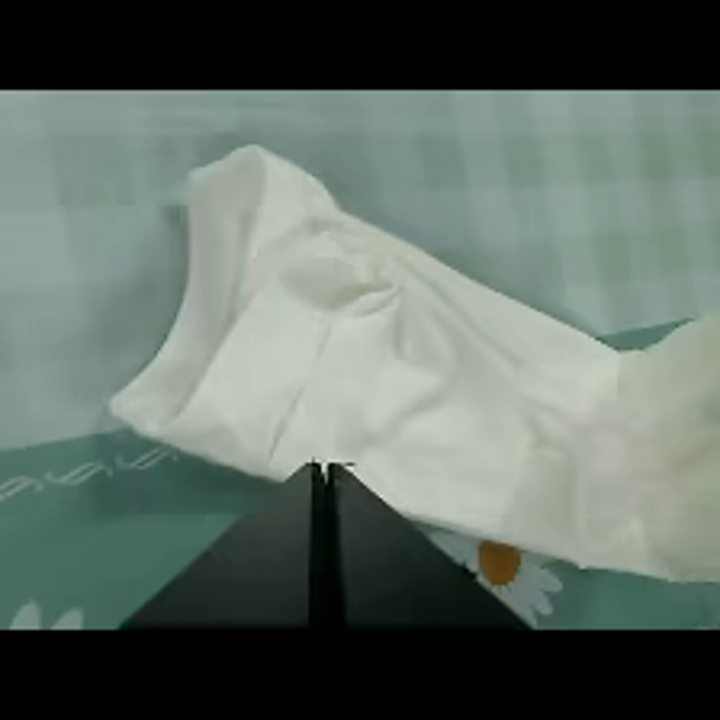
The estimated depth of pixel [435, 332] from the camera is 477 mm.
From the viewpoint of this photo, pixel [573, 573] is 543 mm away.
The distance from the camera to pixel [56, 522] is 372 mm.
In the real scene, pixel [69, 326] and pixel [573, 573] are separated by 378 mm, point to point.
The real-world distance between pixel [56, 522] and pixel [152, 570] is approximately 55 mm.
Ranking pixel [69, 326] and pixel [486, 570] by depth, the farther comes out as pixel [486, 570].
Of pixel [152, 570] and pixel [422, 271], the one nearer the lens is pixel [152, 570].
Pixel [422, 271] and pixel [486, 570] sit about 199 mm from each other.
